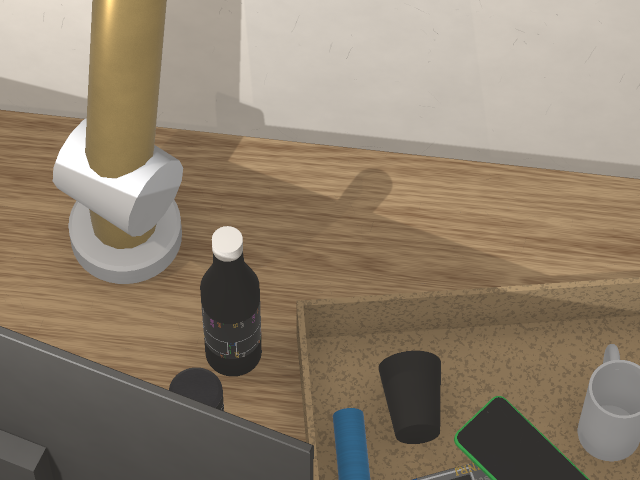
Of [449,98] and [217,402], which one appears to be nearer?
[217,402]

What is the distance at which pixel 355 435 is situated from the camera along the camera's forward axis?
215.7cm

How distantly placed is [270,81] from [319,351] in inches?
13.00

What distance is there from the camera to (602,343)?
2.250 metres

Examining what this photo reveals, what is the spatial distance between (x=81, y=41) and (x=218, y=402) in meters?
0.505

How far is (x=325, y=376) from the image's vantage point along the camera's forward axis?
2.227 metres

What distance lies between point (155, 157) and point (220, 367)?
0.233 m

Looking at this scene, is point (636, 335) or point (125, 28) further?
point (636, 335)

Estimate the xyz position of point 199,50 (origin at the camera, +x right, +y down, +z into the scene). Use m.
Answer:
(-0.134, -0.210, 2.343)

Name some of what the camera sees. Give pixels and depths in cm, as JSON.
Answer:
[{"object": "bottle", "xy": [231, 307], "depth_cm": 210.6}]

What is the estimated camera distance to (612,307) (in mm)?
2247

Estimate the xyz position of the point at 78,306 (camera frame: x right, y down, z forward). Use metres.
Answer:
(-0.259, 0.071, 2.271)

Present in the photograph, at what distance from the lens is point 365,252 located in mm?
2309

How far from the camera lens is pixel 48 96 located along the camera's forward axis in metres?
2.458

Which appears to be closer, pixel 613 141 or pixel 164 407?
pixel 164 407

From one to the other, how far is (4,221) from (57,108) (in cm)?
20.6

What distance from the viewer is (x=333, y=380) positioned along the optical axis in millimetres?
2224

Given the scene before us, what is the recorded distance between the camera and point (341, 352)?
2242mm
